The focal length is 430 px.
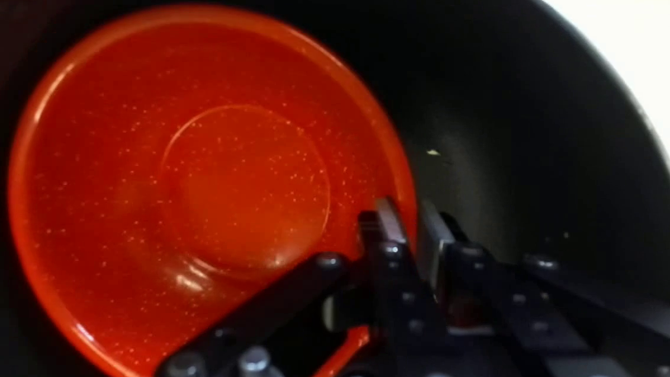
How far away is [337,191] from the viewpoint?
19.1cm

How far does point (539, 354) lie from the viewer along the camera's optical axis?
0.083 metres

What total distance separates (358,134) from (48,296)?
0.434 feet

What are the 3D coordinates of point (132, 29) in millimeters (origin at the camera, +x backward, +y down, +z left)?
(-144, -53, 68)

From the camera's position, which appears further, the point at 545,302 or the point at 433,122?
the point at 433,122

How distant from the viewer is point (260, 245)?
201 mm

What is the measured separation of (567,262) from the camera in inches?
6.43

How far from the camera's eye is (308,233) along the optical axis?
0.656 feet

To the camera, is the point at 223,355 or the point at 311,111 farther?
the point at 311,111

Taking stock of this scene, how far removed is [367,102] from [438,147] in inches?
1.84

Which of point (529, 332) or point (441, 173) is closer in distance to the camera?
point (529, 332)

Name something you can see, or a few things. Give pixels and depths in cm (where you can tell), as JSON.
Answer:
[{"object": "black pot", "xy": [535, 115]}, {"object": "orange bowl", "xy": [226, 115], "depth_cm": 18.6}]

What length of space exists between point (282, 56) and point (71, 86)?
0.245ft

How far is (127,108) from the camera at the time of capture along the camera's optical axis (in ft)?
0.552

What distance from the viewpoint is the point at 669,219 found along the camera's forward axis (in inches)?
4.95

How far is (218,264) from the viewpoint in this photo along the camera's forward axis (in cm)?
20.1

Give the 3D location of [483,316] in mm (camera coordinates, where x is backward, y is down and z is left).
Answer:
(-105, 31, -35)

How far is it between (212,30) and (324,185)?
79mm
